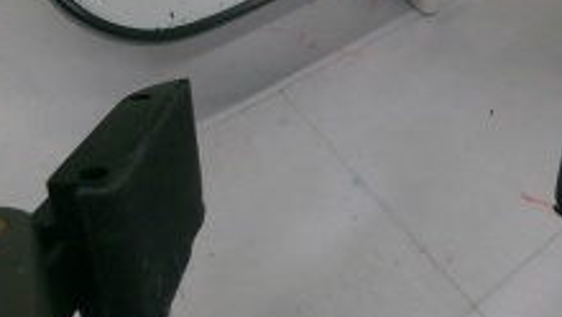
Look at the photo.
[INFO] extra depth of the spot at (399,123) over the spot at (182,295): 30 mm
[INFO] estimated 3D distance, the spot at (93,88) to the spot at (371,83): 93 mm
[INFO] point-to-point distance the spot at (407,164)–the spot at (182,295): 77 mm
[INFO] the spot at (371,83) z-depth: 191 mm
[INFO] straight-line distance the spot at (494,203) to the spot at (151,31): 112 mm
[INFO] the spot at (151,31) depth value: 159 mm
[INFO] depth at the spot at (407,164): 172 mm
